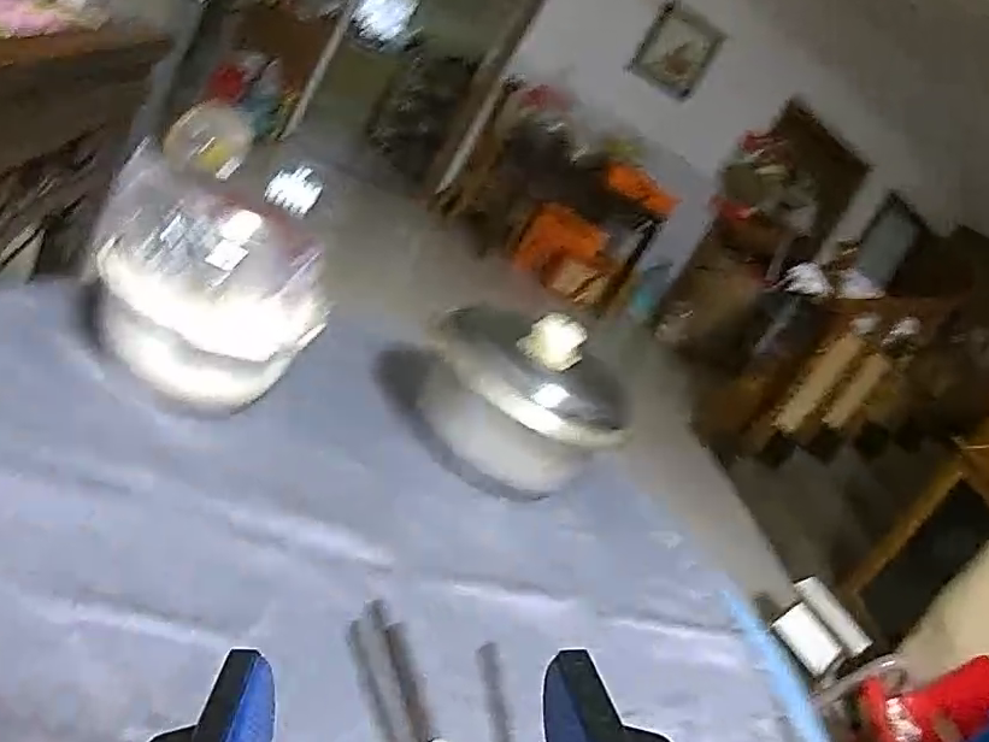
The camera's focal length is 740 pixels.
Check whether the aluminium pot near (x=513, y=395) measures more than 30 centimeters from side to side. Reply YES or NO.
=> NO
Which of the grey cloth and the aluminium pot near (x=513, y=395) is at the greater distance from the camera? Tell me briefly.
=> Farther: the aluminium pot
